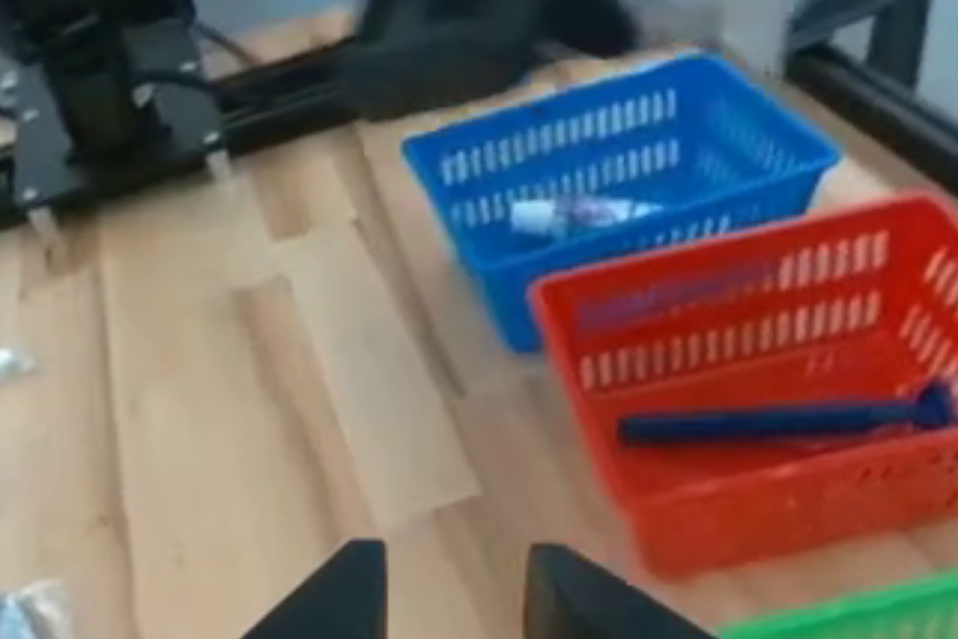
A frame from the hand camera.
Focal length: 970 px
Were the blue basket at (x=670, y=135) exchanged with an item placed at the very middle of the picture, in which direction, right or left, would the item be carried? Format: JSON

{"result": "right"}

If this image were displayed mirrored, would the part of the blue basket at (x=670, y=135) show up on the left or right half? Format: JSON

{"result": "left"}

